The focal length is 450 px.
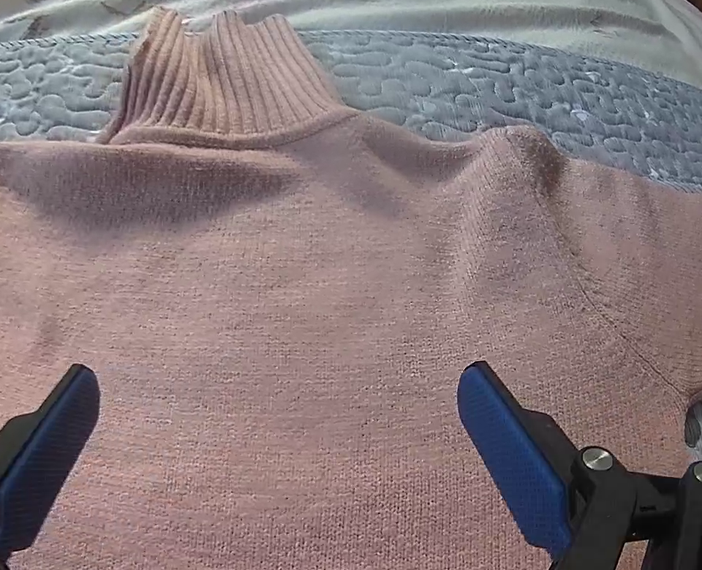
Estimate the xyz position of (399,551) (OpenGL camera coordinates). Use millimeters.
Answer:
(22, -103, -151)

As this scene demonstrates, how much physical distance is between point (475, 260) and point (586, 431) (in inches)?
4.00

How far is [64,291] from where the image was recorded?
18.6 centimetres

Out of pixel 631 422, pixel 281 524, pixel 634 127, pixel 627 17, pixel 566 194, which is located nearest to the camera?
pixel 281 524

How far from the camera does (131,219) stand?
0.218 meters

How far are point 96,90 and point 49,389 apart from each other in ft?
0.719

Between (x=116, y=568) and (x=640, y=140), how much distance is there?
421 mm

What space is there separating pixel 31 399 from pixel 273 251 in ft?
0.446

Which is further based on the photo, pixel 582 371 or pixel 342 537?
pixel 582 371

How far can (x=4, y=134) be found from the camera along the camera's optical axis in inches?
9.11

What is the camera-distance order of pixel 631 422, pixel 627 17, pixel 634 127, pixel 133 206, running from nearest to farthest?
pixel 631 422 < pixel 133 206 < pixel 634 127 < pixel 627 17

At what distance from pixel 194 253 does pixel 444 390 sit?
13.5cm

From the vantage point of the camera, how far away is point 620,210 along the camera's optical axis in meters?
0.243

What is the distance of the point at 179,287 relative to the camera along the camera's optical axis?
0.201 m

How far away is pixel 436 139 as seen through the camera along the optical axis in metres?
0.278

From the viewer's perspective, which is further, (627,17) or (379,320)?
(627,17)

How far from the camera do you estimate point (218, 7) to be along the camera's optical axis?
12.97 inches

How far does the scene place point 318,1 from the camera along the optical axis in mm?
344

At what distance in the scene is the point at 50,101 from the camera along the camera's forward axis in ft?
0.814

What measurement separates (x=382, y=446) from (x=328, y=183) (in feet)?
0.464

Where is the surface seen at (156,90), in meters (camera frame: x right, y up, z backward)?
(-0.113, 0.115, -0.230)

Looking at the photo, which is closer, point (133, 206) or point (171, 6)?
point (133, 206)

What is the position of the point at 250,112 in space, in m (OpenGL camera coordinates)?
(-0.059, 0.104, -0.253)
